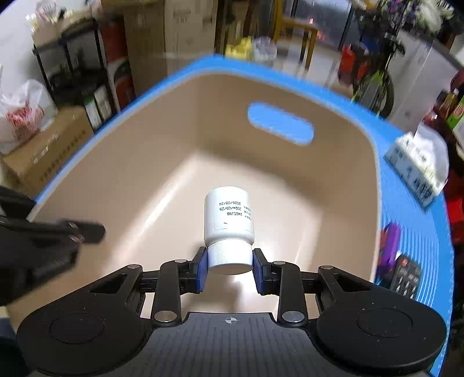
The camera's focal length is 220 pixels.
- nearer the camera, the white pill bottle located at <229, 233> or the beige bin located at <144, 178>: the white pill bottle
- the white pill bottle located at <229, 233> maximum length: 6.0 centimetres
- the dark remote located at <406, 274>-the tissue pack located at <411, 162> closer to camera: the dark remote
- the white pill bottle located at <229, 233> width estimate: 3.2 centimetres
